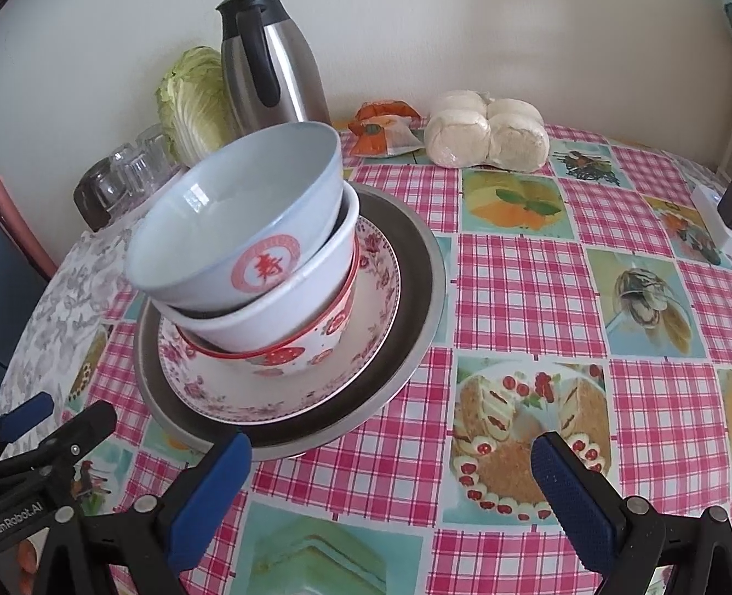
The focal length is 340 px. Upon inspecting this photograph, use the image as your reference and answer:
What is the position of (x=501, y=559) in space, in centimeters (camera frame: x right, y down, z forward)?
(7.7, 15.1, 14.0)

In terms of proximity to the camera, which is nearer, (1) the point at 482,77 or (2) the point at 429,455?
(2) the point at 429,455

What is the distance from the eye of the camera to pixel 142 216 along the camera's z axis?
18.96 inches

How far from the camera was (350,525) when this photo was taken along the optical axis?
171 millimetres

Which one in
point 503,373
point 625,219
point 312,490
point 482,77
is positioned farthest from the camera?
point 482,77

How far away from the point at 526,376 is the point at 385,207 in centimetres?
16.4

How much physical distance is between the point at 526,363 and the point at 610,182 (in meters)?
0.306

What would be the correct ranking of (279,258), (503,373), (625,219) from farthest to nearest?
(625,219) → (503,373) → (279,258)

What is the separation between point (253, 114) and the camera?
0.376 m

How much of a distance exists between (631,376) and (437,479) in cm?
16.6

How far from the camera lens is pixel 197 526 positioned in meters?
0.062

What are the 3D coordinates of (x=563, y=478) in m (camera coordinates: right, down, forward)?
(0.055, 0.049, 0.072)

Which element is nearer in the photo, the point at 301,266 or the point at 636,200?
the point at 301,266

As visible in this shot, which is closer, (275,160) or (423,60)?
(275,160)

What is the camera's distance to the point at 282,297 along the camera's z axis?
12.9cm

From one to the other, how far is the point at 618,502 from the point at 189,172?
0.237 metres

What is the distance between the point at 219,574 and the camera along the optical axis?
6.00 inches

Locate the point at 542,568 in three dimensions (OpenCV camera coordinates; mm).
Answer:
(102, 157, 129)

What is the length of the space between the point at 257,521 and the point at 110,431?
0.363 ft

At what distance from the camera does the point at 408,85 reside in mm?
487

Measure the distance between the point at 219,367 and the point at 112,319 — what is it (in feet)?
0.780

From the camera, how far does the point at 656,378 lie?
0.182 m

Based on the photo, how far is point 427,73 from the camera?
46.3cm
